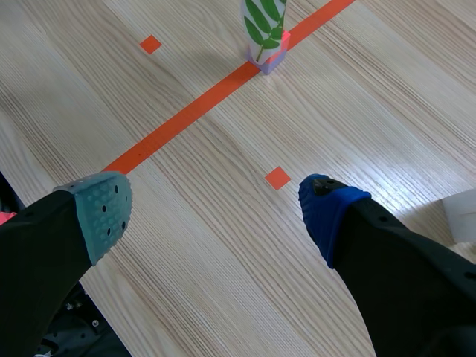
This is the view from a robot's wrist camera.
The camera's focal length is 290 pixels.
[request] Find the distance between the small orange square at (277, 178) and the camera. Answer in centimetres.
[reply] Maybe 30.5 cm.
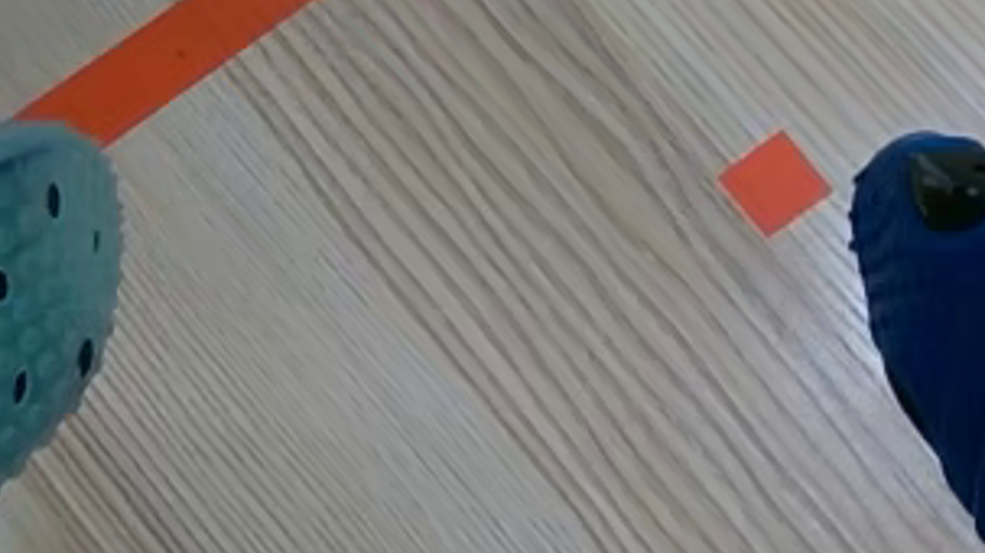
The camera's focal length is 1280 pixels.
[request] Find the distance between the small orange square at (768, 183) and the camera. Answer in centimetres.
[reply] Maybe 30.7 cm.
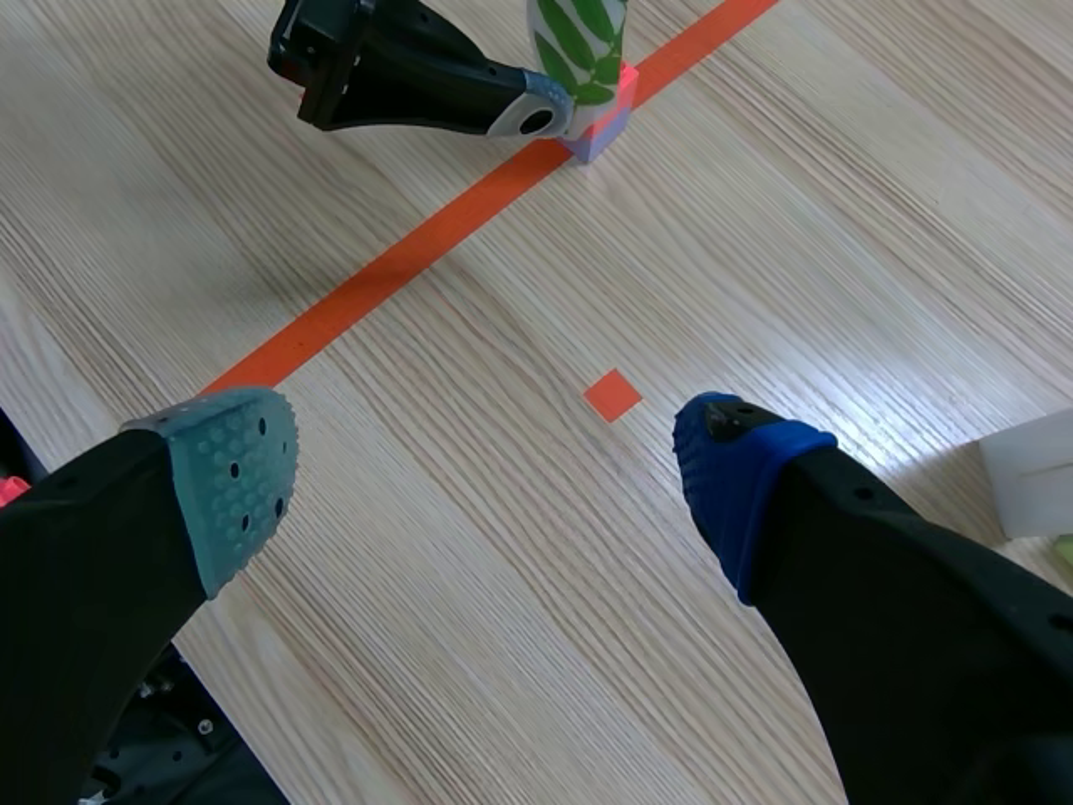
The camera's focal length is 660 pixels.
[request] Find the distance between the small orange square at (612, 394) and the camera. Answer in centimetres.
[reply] Maybe 30.7 cm.
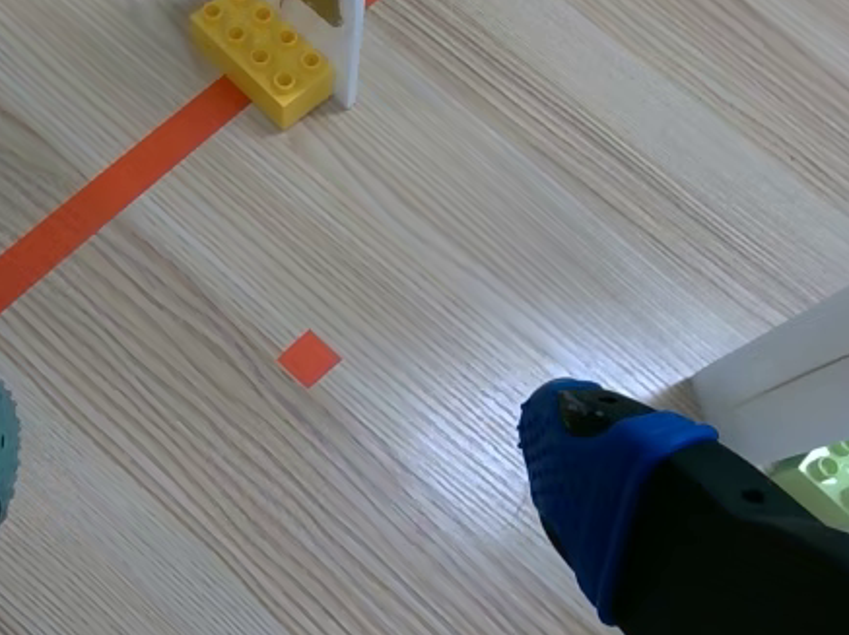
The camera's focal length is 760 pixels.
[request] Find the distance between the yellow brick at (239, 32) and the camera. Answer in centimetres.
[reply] Maybe 34.6 cm.
